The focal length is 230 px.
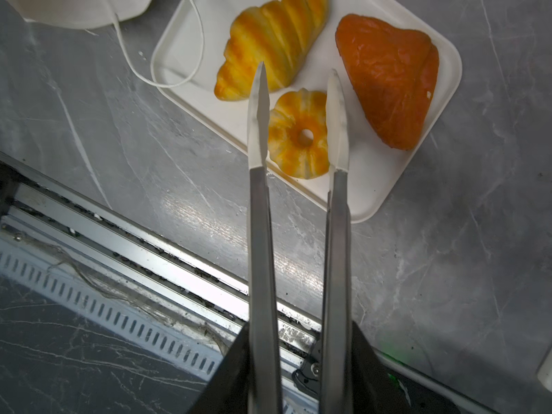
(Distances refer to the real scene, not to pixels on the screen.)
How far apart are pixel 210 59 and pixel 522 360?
515 millimetres

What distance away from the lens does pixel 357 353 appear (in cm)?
7.2

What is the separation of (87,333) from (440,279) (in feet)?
1.459

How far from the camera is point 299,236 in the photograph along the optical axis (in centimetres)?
28.7

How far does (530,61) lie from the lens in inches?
9.23

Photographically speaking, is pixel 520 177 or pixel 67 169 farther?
pixel 67 169

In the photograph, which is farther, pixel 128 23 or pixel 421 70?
pixel 128 23

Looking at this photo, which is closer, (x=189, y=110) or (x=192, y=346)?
(x=189, y=110)

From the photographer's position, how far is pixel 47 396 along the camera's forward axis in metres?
0.337

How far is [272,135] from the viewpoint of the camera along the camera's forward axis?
0.231 metres

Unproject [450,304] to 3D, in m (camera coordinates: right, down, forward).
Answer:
(0.216, 0.113, 0.270)

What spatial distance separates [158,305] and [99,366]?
4.17 inches

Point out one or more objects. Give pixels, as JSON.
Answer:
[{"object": "ring bun", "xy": [289, 158]}]

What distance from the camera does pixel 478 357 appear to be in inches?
10.70

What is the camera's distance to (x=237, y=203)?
0.293 m

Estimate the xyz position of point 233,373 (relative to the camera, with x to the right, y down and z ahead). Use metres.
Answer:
(-0.012, 0.045, 0.070)

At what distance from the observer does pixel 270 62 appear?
227mm

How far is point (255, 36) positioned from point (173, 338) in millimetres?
338
